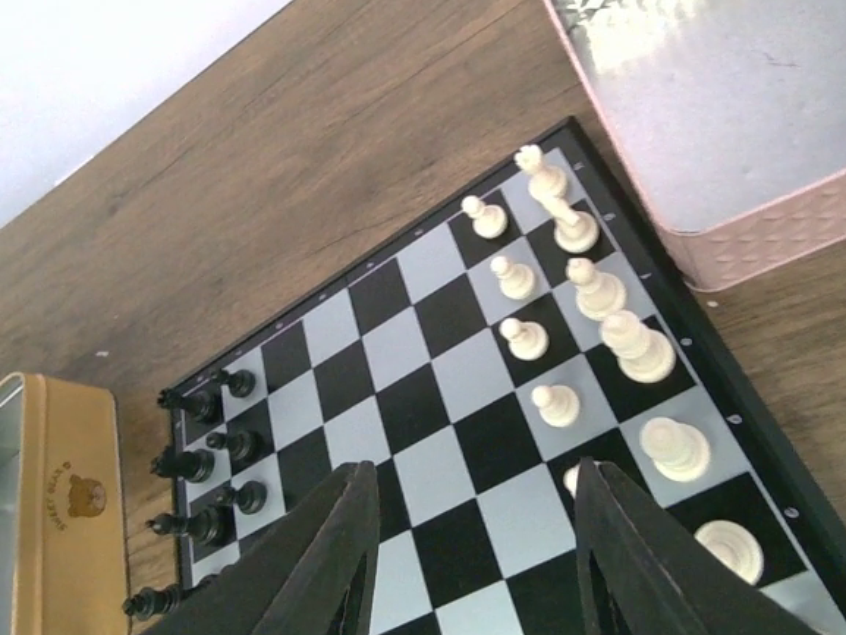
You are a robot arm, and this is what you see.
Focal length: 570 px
distance from fingertips to the black pawn at pixel x=249, y=497 = 8.5 inches
fingertip plane to the white chessmen at pixel x=601, y=292 = 4.9 inches
the white chessmen at pixel x=601, y=292 offset from gripper (L/R) = right 1.9 inches
the board at pixel x=389, y=367 depth along approach from fingertips = 6.2 inches
